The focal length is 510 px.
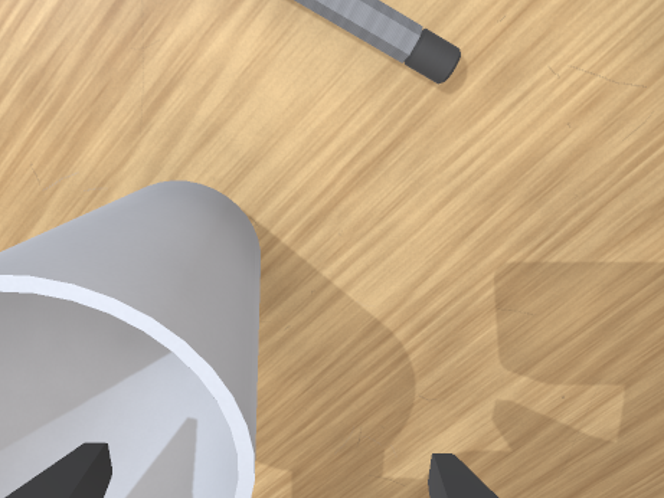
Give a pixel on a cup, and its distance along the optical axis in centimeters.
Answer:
[105,366], 15.2 centimeters

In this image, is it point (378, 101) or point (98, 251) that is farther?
point (378, 101)

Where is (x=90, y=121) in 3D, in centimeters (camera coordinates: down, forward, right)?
(-4.0, 15.7, -7.5)

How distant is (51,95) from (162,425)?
0.340ft

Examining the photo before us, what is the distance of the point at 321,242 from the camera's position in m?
0.173

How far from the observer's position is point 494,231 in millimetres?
171

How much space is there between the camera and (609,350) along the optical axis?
0.190 metres

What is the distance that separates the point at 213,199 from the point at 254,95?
34mm

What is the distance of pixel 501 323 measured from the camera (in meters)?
0.185

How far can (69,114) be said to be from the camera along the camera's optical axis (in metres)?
0.156

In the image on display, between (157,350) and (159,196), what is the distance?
0.054 m

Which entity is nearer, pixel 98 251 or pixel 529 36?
pixel 98 251

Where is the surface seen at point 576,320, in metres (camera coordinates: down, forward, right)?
(0.025, 0.185, 0.086)

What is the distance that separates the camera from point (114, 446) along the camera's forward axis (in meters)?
0.134

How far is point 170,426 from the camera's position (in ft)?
0.457

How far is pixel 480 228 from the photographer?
17.1 cm

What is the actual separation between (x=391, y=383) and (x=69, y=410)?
11.0 cm
